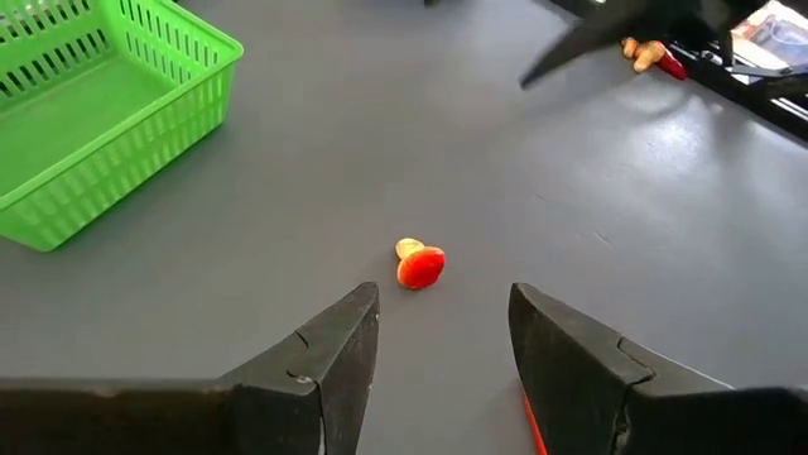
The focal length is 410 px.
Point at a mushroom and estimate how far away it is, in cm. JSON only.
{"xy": [422, 258], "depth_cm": 22.8}
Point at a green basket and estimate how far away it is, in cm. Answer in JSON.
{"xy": [116, 65], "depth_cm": 26.8}
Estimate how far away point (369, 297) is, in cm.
9.4
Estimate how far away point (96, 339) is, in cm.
19.1
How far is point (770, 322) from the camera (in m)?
0.30
